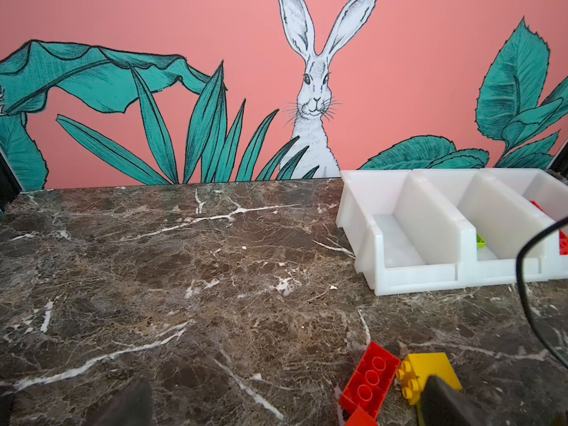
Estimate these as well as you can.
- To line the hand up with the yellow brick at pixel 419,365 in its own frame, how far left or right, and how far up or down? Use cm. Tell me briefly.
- Move 12.6 cm right and 13.3 cm down.
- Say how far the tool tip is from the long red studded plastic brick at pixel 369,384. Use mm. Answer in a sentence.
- The distance separating the long red studded plastic brick at pixel 369,384 from the fingertips is 187 mm.
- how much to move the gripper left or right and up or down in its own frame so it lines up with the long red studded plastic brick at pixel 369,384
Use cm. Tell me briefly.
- The gripper should go 7.7 cm right and 13.7 cm down.
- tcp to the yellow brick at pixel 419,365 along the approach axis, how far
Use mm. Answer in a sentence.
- The axial distance from the jaws to the yellow brick at pixel 419,365 is 117 mm.
